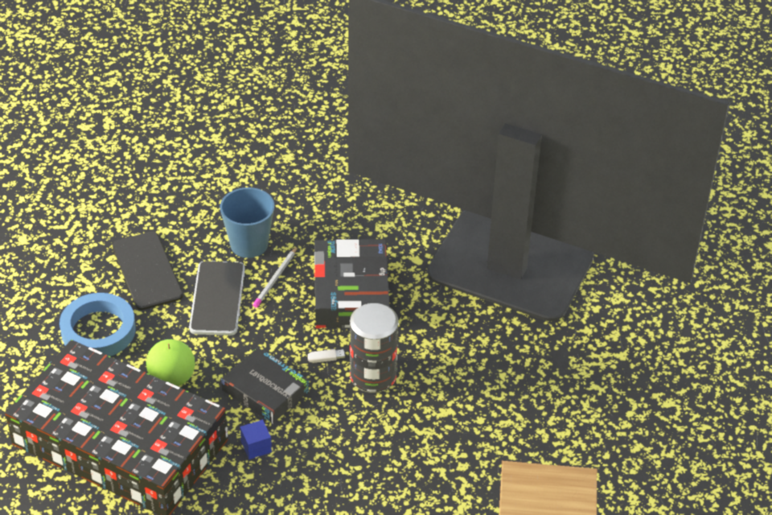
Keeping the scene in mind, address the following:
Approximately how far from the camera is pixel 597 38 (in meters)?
2.98

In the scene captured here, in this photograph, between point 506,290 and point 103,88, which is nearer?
point 506,290

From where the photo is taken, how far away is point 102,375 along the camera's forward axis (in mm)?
2328

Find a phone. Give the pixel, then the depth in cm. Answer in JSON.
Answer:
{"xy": [217, 298], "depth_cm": 251.7}

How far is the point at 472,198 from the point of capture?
2520 millimetres

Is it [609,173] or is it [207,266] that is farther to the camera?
[207,266]

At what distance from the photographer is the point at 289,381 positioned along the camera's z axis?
2385mm

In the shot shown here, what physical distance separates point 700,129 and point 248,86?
0.90 metres

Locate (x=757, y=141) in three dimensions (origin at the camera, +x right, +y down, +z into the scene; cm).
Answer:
(60.8, -19.0, 279.5)

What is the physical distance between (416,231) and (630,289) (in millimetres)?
340

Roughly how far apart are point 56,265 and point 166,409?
0.40 m

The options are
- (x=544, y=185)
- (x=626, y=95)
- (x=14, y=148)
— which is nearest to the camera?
(x=626, y=95)

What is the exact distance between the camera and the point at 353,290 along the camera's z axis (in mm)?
2485

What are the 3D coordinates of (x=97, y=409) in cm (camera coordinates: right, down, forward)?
(-38.6, 20.4, 228.6)

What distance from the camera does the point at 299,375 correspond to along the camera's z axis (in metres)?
2.39

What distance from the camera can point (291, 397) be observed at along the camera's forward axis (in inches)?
93.37

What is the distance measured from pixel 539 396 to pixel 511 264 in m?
0.23

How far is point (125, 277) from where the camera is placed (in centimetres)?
254.5
